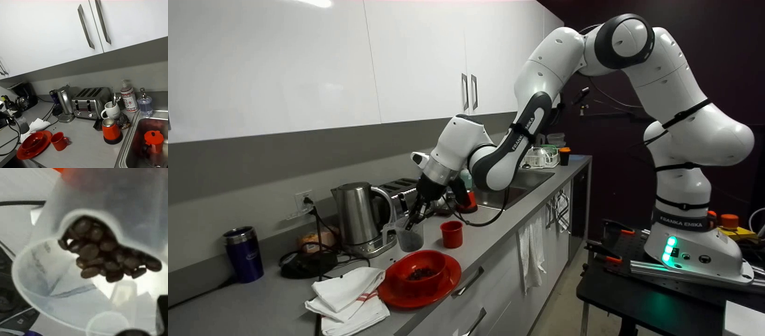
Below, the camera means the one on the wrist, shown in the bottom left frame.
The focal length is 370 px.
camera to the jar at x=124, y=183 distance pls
Close to 6.8 in.
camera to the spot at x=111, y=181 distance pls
Close to 6.8 in.
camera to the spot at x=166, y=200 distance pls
Close to 7.0 in.
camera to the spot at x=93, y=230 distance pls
Close to 7.0 in.
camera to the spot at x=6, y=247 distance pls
Close to 21.3 in.
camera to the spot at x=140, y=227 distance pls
Close to 6.1 in.
